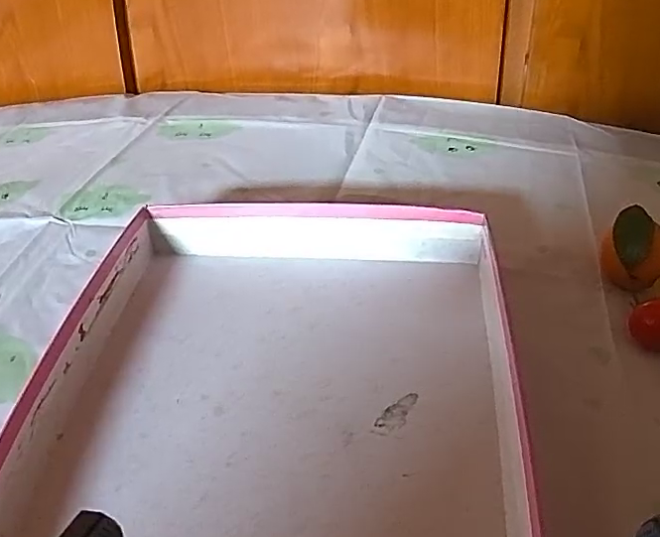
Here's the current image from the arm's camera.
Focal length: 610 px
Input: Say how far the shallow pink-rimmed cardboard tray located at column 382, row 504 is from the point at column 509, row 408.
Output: 2.3 in
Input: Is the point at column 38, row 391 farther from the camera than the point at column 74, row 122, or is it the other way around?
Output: the point at column 74, row 122
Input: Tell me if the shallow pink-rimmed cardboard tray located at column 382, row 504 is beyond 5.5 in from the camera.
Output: yes
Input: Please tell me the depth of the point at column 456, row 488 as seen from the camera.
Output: 8.2 in
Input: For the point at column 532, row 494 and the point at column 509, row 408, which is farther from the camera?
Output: the point at column 509, row 408
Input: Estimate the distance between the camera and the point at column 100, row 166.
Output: 17.6 in
